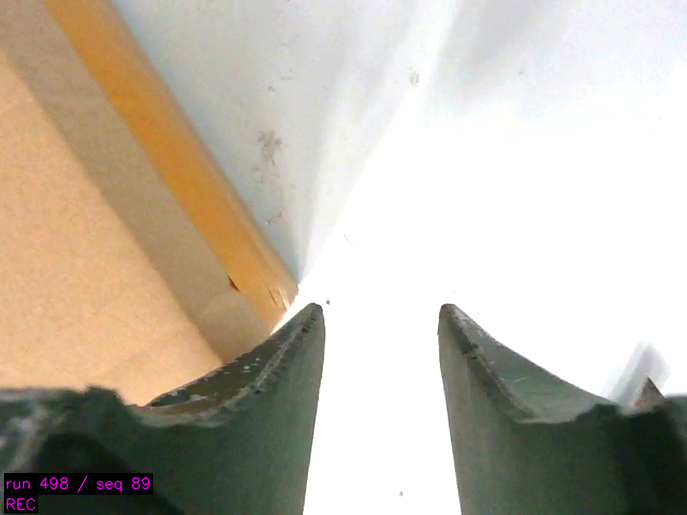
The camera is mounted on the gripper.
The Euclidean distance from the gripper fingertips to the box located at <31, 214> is 0.099m.
